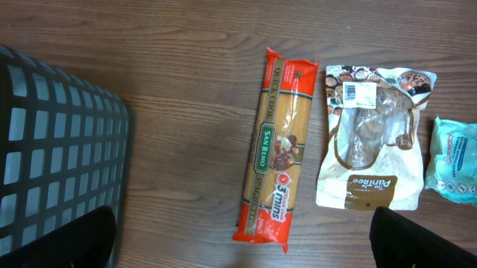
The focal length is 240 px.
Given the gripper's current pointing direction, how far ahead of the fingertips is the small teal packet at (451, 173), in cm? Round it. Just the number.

23

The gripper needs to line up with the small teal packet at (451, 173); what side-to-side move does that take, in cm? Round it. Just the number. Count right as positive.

+32

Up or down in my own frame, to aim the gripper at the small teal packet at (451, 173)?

down

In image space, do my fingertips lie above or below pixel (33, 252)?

above

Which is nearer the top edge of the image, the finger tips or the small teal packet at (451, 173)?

the small teal packet at (451, 173)

